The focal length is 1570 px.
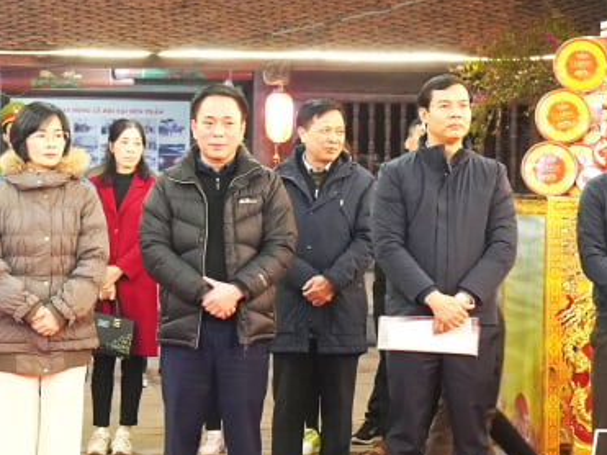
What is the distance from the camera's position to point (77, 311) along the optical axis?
16.6ft

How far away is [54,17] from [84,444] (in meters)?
6.84

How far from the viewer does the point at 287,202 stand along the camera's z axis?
538cm

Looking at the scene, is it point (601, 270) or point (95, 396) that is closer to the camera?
point (601, 270)

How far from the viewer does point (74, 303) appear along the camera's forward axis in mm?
5055

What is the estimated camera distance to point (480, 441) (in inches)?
208

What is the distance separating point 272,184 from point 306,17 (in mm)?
8587

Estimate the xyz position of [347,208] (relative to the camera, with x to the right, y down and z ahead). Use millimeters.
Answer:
(174, -74, 6162)

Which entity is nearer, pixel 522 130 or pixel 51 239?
pixel 51 239

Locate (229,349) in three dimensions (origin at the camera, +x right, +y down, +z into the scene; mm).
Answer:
(-247, 409, 5245)

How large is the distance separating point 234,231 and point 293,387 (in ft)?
3.46

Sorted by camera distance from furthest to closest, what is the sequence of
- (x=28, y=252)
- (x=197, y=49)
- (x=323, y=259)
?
1. (x=197, y=49)
2. (x=323, y=259)
3. (x=28, y=252)

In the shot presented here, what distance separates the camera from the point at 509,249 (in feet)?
17.5

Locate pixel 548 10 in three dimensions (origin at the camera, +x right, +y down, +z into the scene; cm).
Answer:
(218, -192, 1393)

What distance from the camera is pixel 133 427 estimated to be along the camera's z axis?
813 centimetres

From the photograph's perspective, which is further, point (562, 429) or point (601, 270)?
point (562, 429)

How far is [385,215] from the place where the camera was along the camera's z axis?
541 centimetres

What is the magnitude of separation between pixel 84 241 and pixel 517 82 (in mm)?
7643

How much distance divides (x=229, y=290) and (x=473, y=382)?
2.90ft

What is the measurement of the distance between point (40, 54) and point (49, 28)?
1.18 ft

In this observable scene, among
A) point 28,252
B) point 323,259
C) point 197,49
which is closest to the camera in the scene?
point 28,252

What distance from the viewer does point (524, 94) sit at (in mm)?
12484

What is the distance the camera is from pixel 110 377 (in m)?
7.12
